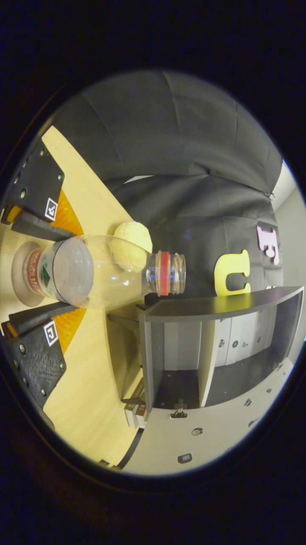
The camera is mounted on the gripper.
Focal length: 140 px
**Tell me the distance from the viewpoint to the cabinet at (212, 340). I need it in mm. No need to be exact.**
297

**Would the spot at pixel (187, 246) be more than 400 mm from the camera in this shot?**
Yes.

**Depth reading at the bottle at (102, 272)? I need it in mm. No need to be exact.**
85

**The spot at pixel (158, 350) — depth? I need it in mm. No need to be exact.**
451

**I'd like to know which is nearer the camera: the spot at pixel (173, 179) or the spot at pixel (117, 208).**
spot at pixel (117, 208)

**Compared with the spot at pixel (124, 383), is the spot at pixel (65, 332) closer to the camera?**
Yes.

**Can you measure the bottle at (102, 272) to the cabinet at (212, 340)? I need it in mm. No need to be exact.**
363

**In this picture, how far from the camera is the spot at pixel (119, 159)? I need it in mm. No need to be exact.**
548

